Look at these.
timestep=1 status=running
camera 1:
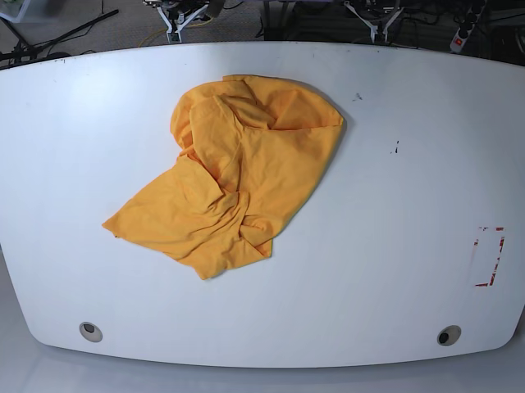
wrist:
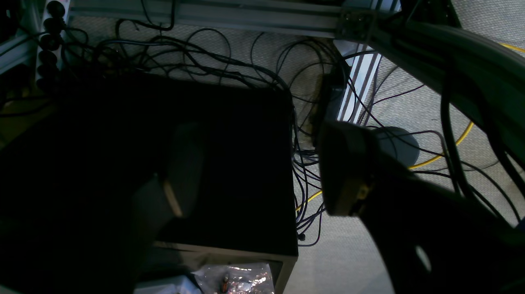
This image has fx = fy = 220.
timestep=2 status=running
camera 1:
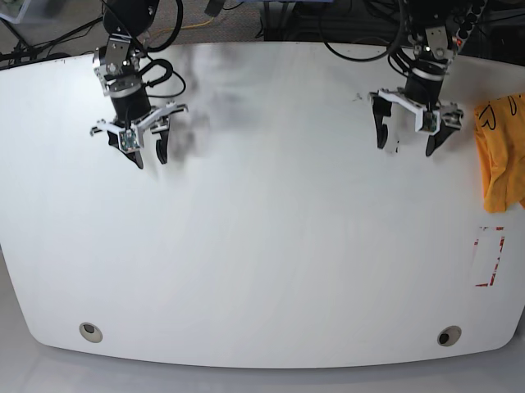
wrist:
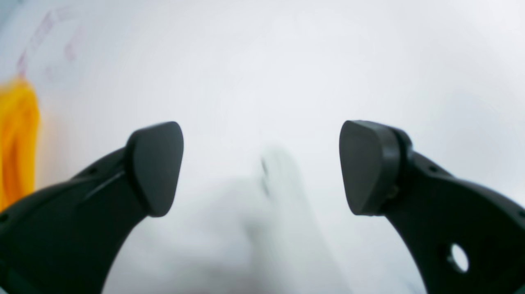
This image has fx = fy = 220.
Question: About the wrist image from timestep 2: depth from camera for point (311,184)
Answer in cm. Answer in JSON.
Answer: {"value_cm": 14.6}

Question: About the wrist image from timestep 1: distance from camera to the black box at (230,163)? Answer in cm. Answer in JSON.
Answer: {"value_cm": 37.7}

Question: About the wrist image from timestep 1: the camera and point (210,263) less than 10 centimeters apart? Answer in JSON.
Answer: {"value": false}

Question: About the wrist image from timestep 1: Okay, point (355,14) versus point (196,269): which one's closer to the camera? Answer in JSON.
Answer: {"value": "point (196,269)"}

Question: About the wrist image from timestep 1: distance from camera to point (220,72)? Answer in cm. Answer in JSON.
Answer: {"value_cm": 63.6}

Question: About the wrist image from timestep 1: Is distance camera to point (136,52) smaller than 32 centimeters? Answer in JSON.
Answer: {"value": false}

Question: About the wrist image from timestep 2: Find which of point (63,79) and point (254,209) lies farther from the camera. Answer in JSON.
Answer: {"value": "point (63,79)"}

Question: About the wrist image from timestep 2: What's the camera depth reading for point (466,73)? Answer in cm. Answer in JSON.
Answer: {"value_cm": 17.2}

